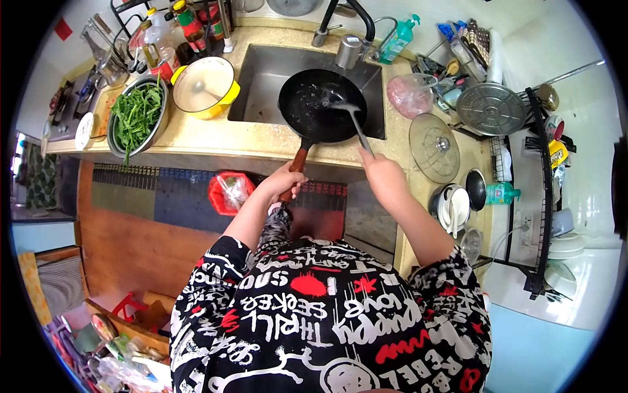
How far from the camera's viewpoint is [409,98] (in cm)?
68.2

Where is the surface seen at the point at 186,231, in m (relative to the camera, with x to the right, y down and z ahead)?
(-1.052, 0.343, 1.315)

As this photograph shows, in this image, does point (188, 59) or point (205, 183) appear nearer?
point (188, 59)

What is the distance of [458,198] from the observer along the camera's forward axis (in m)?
0.651

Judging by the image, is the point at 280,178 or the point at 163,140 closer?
the point at 280,178

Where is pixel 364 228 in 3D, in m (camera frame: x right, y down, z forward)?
(0.259, 0.236, 1.146)

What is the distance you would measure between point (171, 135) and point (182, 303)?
0.550 metres

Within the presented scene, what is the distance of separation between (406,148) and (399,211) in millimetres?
444

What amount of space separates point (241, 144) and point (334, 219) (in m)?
1.100

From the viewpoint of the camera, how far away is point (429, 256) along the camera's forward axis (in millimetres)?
352

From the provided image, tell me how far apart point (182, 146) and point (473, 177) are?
46.98 inches

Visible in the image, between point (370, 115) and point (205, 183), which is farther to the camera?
point (205, 183)

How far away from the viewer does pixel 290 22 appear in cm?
62.5

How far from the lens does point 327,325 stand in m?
0.211

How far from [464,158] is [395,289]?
0.811 m

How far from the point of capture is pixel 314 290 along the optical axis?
26.3 cm

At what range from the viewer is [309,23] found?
631mm

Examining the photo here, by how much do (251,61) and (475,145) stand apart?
3.903 ft

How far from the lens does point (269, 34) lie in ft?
2.071

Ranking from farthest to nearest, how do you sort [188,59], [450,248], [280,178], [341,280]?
1. [188,59]
2. [280,178]
3. [450,248]
4. [341,280]

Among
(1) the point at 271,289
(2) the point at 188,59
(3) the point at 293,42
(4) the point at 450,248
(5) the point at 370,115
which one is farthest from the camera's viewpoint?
(5) the point at 370,115

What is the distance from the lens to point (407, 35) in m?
0.540

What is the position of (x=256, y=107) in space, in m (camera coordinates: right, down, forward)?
(-0.293, -0.367, 0.841)
